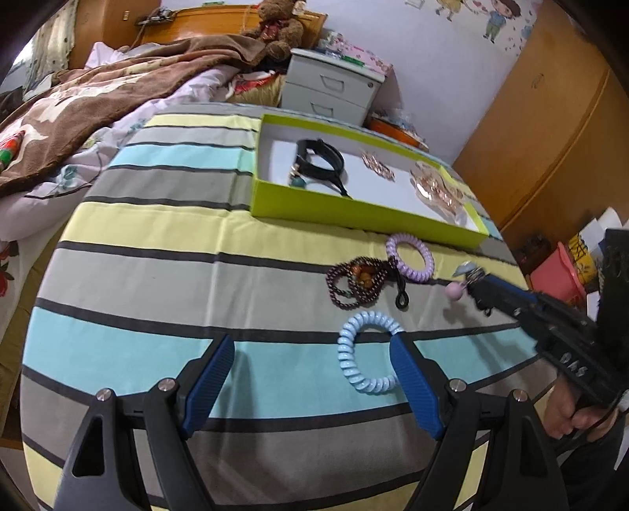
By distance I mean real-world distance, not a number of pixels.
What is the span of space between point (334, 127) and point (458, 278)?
0.230 m

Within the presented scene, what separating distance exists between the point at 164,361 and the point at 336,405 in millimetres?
100

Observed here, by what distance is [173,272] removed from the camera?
138 mm

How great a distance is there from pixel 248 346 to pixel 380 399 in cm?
8.7

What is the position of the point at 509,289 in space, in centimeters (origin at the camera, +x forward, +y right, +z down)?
(12.8, 14.0, 1.3)

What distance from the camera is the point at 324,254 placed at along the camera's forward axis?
0.599ft

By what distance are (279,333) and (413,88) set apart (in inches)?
59.00

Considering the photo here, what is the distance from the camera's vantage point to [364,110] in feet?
2.739

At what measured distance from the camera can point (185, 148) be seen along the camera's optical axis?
214 millimetres

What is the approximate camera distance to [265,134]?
0.256m

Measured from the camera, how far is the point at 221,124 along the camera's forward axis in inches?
10.32

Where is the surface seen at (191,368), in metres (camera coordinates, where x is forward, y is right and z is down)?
(0.082, -0.048, 0.039)

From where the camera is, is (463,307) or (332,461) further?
(463,307)

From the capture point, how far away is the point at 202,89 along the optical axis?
465 millimetres

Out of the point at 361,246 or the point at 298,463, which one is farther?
the point at 361,246

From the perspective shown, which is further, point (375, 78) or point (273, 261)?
point (375, 78)

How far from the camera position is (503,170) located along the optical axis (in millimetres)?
680
